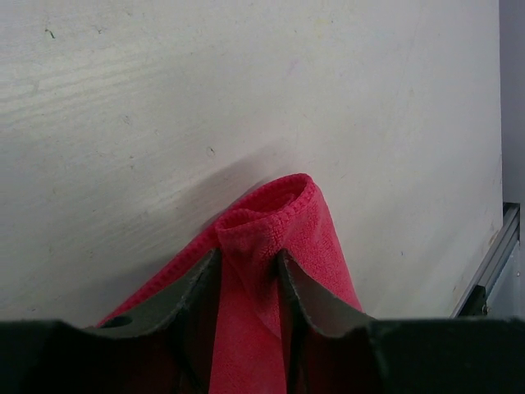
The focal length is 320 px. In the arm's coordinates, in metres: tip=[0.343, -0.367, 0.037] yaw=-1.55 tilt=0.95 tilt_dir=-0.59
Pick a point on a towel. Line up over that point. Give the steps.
Towel: at (285, 213)
Where the gripper would land: (250, 252)
Gap right in the picture: about 0.012 m
Gap up in the picture: about 0.018 m
Picture right, in the arm's axes = (cos(yaw), sin(yaw)) = (cos(-1.55), sin(-1.55)) = (0.021, -1.000)
Picture up, in the arm's axes = (-sin(yaw), cos(yaw)) = (1.000, 0.021)
Move = gap right * picture right + gap up * picture up = 0.012 * (0.021, -1.000) + 0.018 * (1.000, 0.021) = (0.018, -0.012) m
Goal = tip + move = (0.343, -0.367) + (0.018, -0.012) = (0.361, -0.379) m
Length of the move = sqrt(0.018^2 + (-0.012)^2) = 0.022 m
Lined up before moving (within 0.02 m)? 0.022 >= 0.02, so no
